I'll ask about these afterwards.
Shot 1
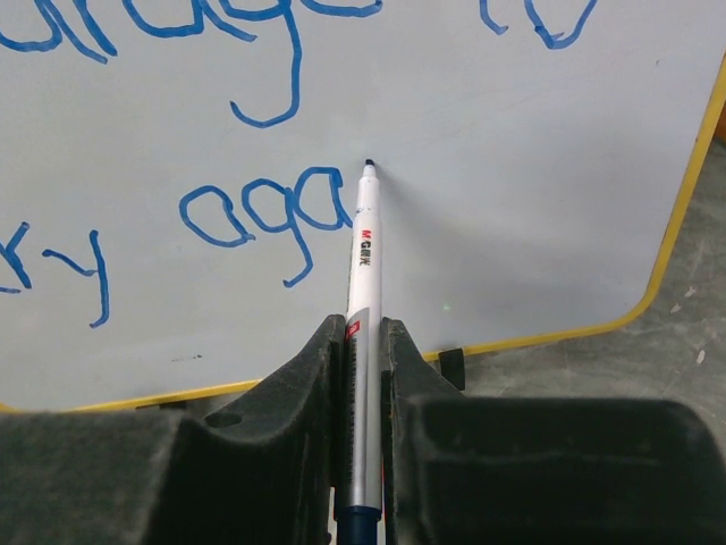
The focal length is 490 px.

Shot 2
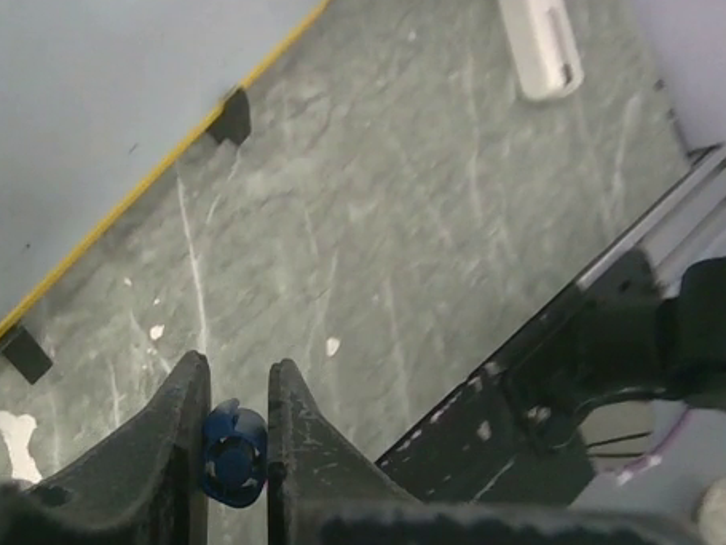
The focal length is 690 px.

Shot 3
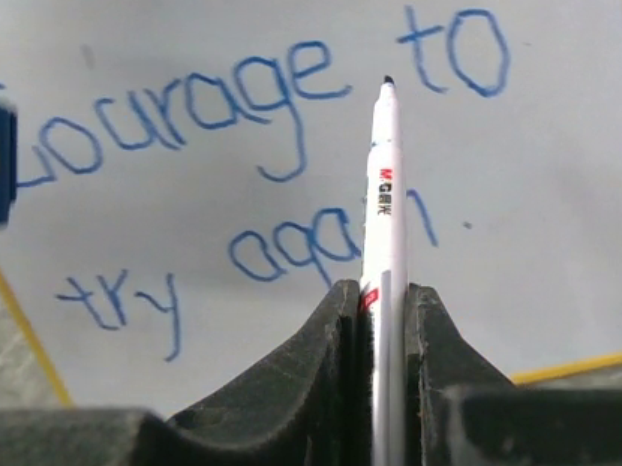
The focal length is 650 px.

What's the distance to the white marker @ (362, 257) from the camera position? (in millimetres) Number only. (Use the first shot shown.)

150

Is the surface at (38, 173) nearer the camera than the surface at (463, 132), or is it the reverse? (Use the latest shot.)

surface at (463, 132)

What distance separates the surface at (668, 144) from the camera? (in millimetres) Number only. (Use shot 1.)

195

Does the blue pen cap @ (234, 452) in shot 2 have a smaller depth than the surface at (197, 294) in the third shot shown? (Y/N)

Y

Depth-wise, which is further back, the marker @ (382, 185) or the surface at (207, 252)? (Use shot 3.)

surface at (207, 252)

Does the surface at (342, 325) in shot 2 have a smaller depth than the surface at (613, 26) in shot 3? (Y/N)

N

